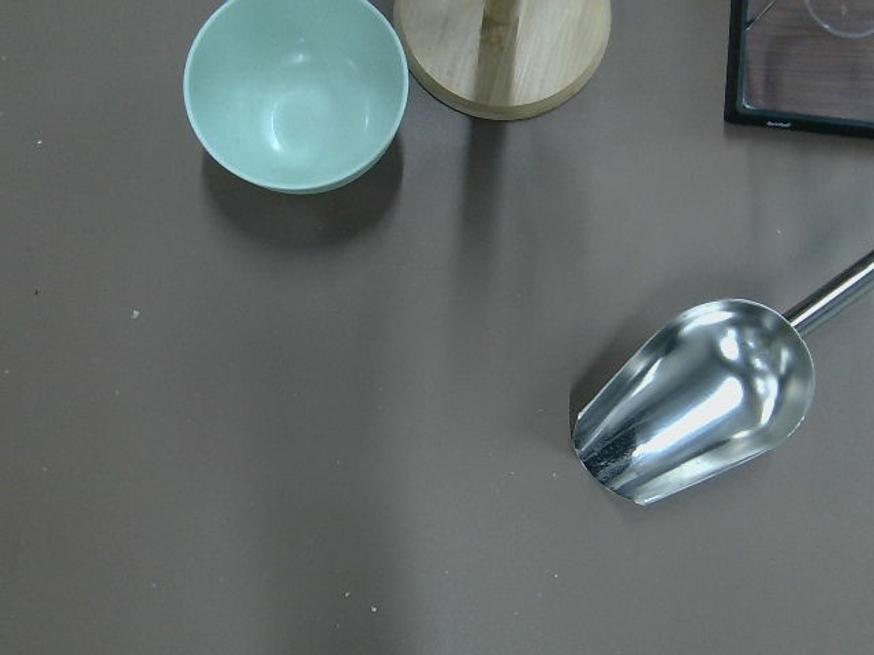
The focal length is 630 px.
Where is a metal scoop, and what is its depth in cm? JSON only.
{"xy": [712, 395], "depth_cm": 39.5}
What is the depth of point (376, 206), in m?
0.430
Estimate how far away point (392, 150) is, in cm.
43.4
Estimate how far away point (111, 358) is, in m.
0.416
